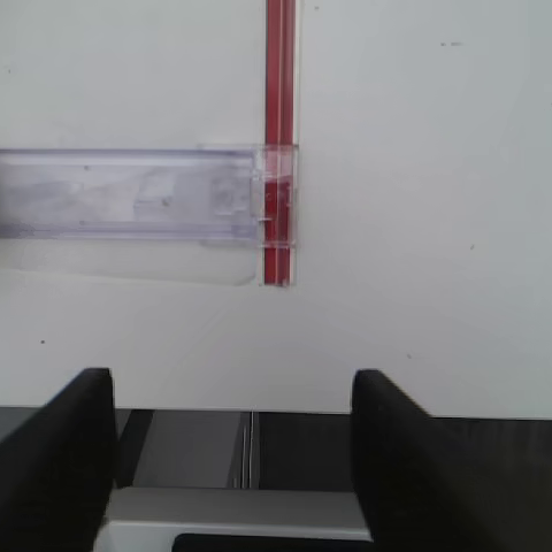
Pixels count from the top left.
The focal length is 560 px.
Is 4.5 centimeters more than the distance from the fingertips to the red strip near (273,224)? No.
